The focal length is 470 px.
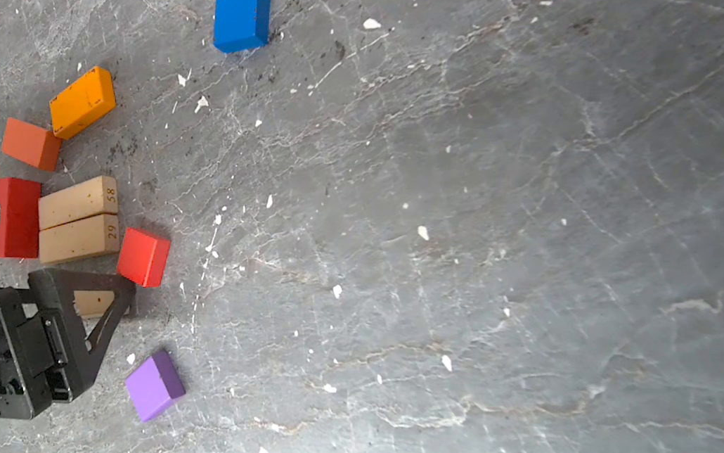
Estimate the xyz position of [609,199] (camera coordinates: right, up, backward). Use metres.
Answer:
(0.092, 0.010, -0.225)

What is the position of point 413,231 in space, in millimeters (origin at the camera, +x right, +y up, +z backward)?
(21, -2, -245)

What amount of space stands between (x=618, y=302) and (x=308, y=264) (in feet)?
0.427

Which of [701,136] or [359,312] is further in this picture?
[359,312]

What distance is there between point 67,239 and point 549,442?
0.305m

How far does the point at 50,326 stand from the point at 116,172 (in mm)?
129

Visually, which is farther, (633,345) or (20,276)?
(20,276)

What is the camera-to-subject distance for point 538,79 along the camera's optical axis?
236 millimetres

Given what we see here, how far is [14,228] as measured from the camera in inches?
12.30

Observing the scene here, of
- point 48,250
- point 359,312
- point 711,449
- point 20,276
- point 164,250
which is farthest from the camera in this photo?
point 20,276

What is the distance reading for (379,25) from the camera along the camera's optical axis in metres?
0.259

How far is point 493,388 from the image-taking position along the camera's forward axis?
230 millimetres

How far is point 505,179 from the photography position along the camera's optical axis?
23.6 cm

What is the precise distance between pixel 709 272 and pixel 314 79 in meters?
0.181

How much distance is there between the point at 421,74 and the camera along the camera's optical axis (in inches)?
9.86

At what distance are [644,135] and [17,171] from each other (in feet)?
1.376

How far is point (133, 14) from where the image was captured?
1.036 feet

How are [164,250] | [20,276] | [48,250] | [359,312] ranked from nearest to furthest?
[359,312] → [164,250] → [48,250] → [20,276]

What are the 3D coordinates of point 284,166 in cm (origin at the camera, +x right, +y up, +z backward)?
(-4.6, 3.2, -26.9)

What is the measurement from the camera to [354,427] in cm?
24.5

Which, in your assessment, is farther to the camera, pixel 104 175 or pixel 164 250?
pixel 104 175

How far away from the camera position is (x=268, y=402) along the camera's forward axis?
261mm
